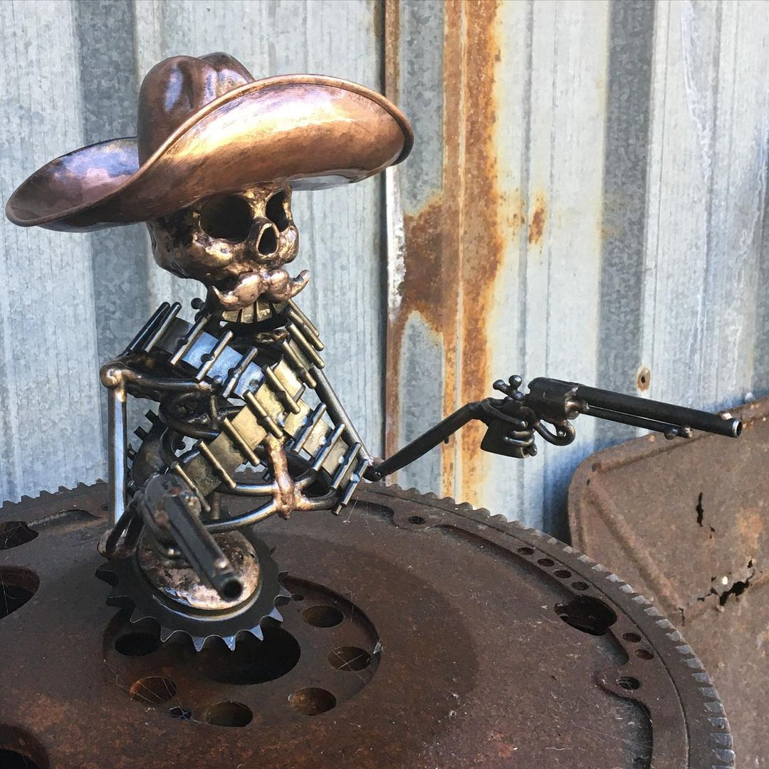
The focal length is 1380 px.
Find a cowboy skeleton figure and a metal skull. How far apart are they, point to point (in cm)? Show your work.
Cowboy skeleton figure: at (243, 333), depth ≈ 51.4 cm
Metal skull: at (233, 246), depth ≈ 48.0 cm
Difference in the image plane ≈ 2.9 cm
Depth difference = 51.4 − 48.0 = 3.4 cm
Straight-line distance = √(difference in the image plane² + depth difference²) = √(2.9² + 3.4²) = 4.5 cm
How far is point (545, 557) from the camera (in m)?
0.587
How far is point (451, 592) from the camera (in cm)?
55.7
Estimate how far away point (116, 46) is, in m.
0.644
